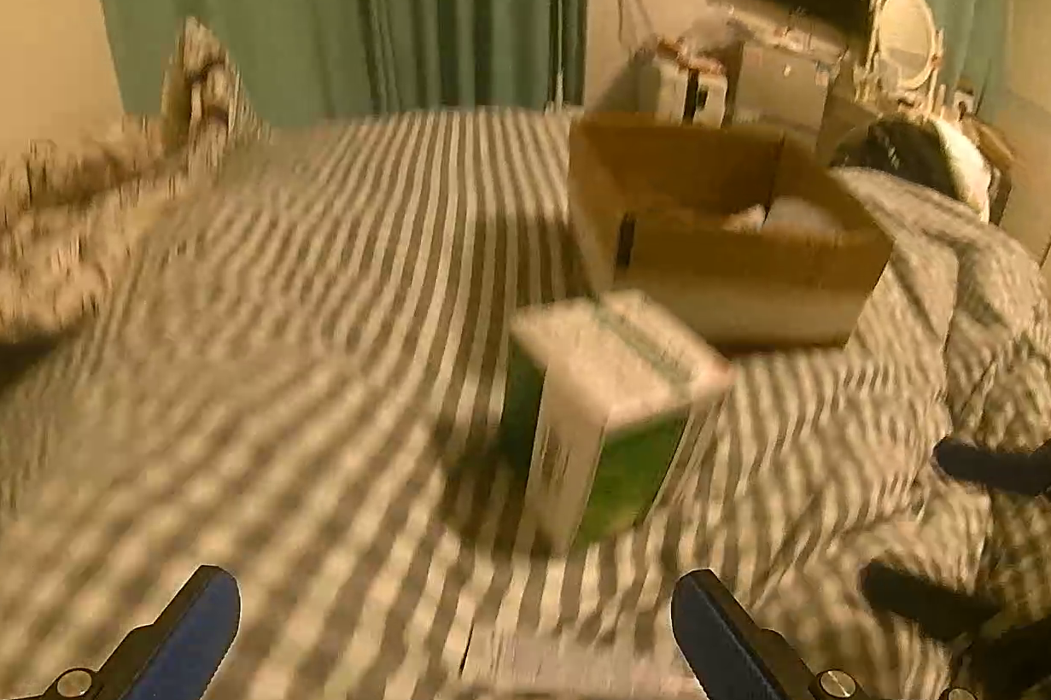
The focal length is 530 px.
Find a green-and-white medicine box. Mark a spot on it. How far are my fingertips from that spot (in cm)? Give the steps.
Where the fingertips would meet: at (453, 561), depth ≈ 13.1 cm
Green-and-white medicine box: at (610, 395), depth ≈ 19.8 cm
Ahead = object depth − fingertip depth = 19.8 − 13.1 = 6.7 cm
Right of the fingertips ≈ 6.0 cm
Down from the fingertips ≈ -4.6 cm
Total distance = √(ahead² + right² + down²) = √(6.7² + 6.0² + (-4.6)²) = 10.1 cm
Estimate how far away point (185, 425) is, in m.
0.20
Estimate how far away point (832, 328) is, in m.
0.32
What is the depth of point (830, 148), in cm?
149.1
